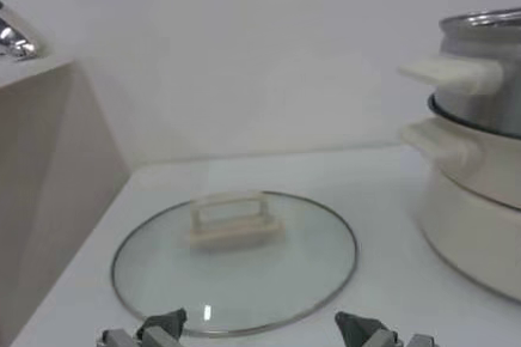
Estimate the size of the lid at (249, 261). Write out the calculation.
Actual size ≈ 27.1 cm
Opposite edges: (112, 280), (356, 247)
Size in the image = √((356 - 112)² + (280 - 247)²) = 246 px
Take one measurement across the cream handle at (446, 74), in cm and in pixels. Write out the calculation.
Actual size ≈ 8.3 cm
Opposite edges: (399, 69), (502, 80)
Size in the image = √((502 - 399)² + (80 - 69)²) = 104 px
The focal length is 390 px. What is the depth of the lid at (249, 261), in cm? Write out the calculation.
Distance = focal length · actual size / size in the image = 390 · 27.1 / 246 = 43.0 cm
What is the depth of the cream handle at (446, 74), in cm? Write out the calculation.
Distance = focal length · actual size / size in the image = 390 · 8.3 / 104 = 31.1 cm
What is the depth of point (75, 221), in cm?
80.1
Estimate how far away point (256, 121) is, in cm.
69.2
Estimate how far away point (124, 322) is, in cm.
37.1
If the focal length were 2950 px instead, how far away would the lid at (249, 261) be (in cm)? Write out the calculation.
Distance = focal length · actual size / size in the image = 2950 · 27.1 / 246 = 325.0 cm
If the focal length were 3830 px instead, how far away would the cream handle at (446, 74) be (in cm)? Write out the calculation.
Distance = focal length · actual size / size in the image = 3830 · 8.3 / 104 = 305.7 cm
